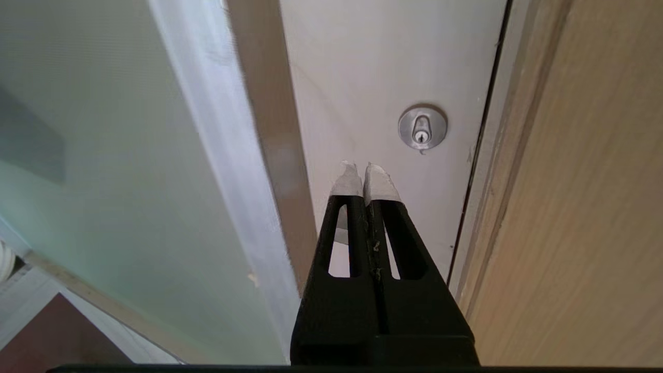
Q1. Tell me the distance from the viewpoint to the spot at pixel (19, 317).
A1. 54.7 centimetres from the camera.

